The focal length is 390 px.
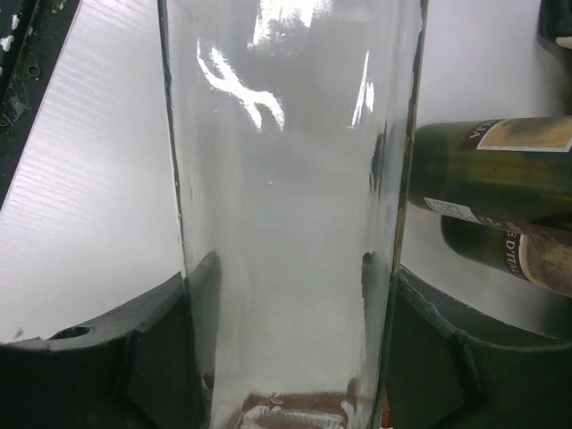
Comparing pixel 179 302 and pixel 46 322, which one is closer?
pixel 179 302

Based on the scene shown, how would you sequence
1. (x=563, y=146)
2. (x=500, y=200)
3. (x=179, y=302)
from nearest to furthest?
(x=179, y=302), (x=563, y=146), (x=500, y=200)

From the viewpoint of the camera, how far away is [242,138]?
0.091 meters

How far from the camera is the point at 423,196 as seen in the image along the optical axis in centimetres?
29.8

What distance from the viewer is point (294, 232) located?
93 mm

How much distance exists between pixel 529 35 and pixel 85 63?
38.0 cm

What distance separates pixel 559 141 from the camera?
0.645 ft

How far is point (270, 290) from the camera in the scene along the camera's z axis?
0.304 feet

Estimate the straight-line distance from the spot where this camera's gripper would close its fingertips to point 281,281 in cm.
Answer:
5.7

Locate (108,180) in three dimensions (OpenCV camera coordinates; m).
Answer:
(-0.114, -0.022, 0.252)

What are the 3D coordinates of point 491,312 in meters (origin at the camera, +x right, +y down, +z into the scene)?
(0.221, 0.105, 0.406)

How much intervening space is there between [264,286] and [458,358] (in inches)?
1.80

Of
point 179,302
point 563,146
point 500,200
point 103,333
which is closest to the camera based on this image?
point 103,333

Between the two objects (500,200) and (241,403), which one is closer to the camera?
(241,403)

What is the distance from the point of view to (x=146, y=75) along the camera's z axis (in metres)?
0.248

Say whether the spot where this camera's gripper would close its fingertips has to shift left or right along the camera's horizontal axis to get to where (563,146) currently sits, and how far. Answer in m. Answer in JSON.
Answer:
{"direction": "right", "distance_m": 0.141}

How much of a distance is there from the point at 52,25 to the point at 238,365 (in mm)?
235

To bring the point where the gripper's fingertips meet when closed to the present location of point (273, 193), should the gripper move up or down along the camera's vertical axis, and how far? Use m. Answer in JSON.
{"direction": "up", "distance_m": 0.022}

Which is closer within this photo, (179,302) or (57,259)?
(179,302)

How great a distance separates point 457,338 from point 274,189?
5.0cm

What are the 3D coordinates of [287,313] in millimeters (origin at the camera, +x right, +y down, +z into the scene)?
(0, 24, 93)

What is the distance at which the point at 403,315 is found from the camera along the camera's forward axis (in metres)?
0.093

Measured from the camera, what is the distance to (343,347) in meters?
0.093

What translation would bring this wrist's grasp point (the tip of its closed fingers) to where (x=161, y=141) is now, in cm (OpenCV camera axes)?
(-8.6, -6.5, 10.9)

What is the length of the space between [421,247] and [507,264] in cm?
7.6

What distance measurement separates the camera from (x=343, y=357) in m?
0.093

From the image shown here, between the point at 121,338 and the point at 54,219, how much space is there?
21.0cm
